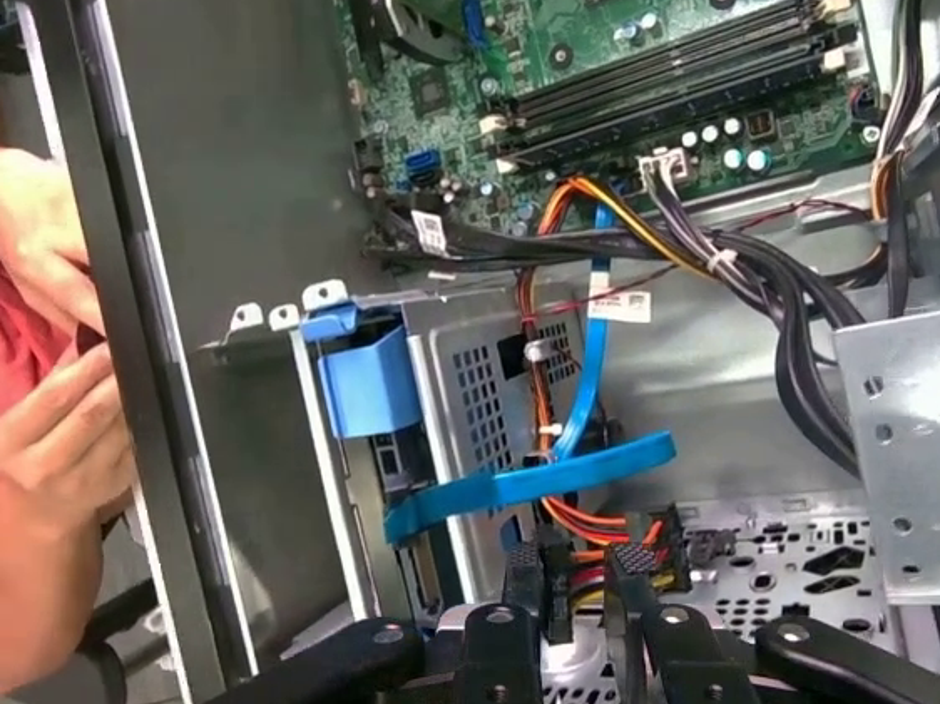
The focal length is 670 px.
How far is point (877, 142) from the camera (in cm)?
25.9
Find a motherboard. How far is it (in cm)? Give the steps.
Position in the image: (529, 45)
Edge pixels: (350, 71), (870, 71)
Apparent size = 870 - 350 = 520 px
Actual size: about 25.3 cm
Depth = focal length * actual size / apparent size = 670 * 25.3 / 520 = 32.6 cm
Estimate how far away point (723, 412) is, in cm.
31.4
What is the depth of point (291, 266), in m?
0.288
